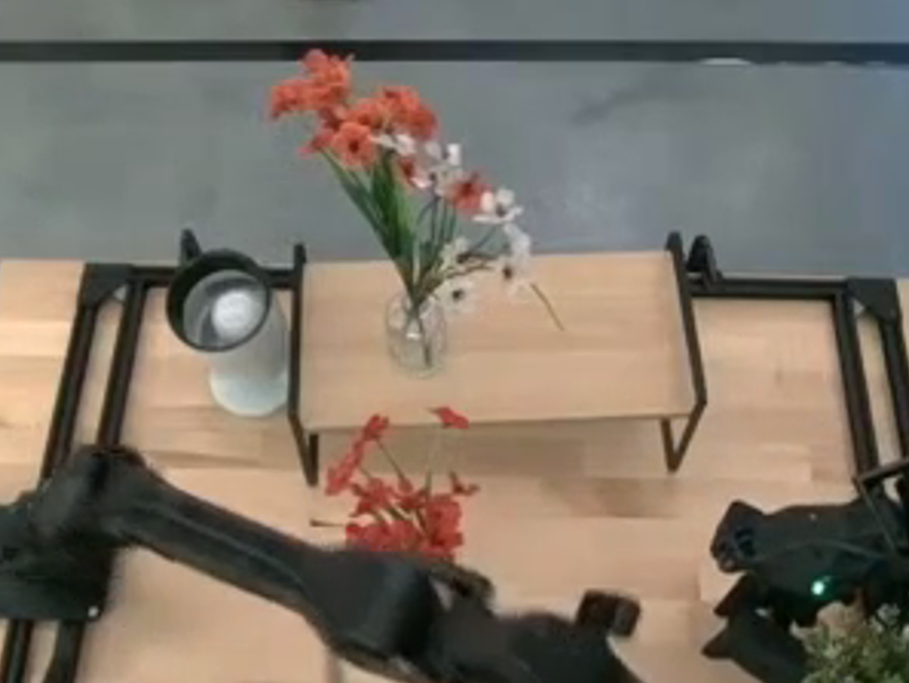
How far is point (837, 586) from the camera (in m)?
0.78
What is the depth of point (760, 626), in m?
0.77
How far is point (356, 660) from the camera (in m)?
0.62
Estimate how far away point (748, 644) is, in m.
0.76
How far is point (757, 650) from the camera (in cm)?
76.1
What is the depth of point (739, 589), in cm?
89.1
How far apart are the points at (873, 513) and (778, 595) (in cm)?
12.3
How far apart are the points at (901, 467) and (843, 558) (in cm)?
9.0
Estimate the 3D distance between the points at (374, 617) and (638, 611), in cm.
20.4
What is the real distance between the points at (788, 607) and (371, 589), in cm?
37.6
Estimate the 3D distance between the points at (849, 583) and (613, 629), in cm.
21.0
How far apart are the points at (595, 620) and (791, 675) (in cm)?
17.4
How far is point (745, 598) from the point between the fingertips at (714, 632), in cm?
4.2
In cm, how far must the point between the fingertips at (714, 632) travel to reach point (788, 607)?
10.2
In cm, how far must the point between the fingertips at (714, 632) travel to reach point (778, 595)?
10.3
